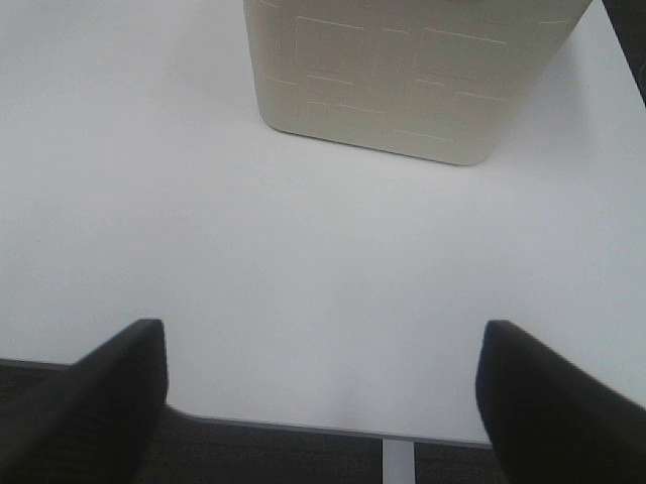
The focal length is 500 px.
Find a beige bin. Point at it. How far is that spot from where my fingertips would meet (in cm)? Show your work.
Where the fingertips would meet: at (324, 355), depth ≈ 12.0 cm
Beige bin: at (403, 71), depth ≈ 30.9 cm
Ahead = object depth - fingertip depth = 30.9 - 12.0 = 18.9 cm
Right of the fingertips ≈ 4.9 cm
Down from the fingertips ≈ -12.5 cm
Straight-line distance = √(ahead² + right² + down²) = √(18.9² + 4.9² + (-12.5)²) = 23.2 cm
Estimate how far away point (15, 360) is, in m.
0.28
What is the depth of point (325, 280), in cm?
32.1
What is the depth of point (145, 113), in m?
0.40
